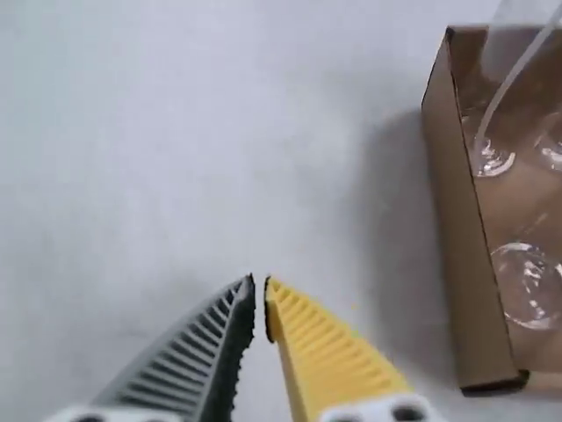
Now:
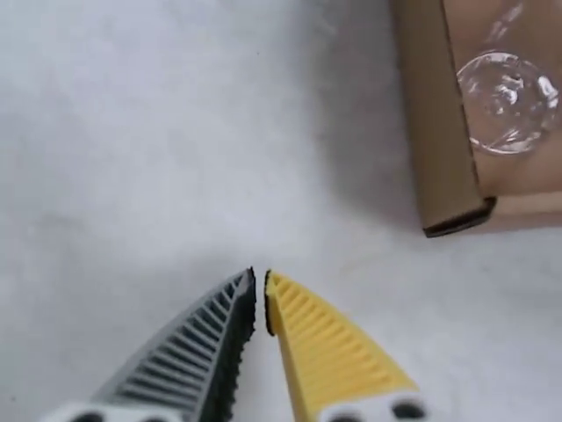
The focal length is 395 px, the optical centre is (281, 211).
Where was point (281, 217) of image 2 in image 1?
hidden
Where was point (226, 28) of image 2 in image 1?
[294, 191]
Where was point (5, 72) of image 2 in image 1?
[112, 204]
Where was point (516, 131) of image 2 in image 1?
[541, 309]
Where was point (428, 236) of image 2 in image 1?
[464, 394]
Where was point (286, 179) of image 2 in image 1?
hidden
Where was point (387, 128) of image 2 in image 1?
[426, 289]
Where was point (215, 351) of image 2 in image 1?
on the gripper
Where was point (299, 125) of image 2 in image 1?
[349, 276]
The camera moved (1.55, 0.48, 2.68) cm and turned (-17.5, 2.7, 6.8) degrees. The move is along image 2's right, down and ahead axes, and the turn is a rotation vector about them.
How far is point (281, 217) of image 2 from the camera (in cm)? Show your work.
Match in image 1: hidden, so can't triangulate
Estimated depth ≈ 15.0 cm
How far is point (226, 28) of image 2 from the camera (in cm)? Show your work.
Match in image 1: (294, 191)
Lens distortion: small
With the camera's turn undone = (294, 191) rotated by (17.5, -2.7, -6.8) degrees = (265, 64)
Shift in x = 265 - 226 = 39 px
Pixels from centre = 265 - 281 = -16 px
Depth = (focal length × move right - pixels from centre × move ahead) / shift = (395 × 1.55 - (-16) × 2.68) / 39 = (612.25 - (-42.88)) / 39 = 655.13 / 39 = 16.8 cm
